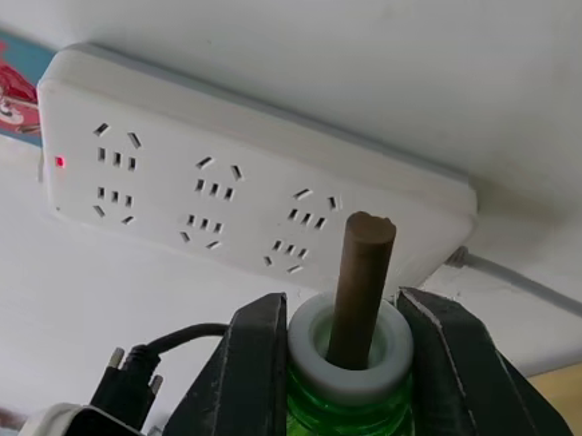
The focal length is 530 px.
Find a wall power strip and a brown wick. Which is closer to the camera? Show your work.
Wall power strip: pixel (258, 189), depth ≈ 21.8 cm
Brown wick: pixel (357, 284), depth ≈ 7.7 cm
Comparison: 7.7 < 21.8
Answer: brown wick
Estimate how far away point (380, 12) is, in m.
0.178
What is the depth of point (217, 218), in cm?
23.7
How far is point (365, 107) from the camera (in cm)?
21.1
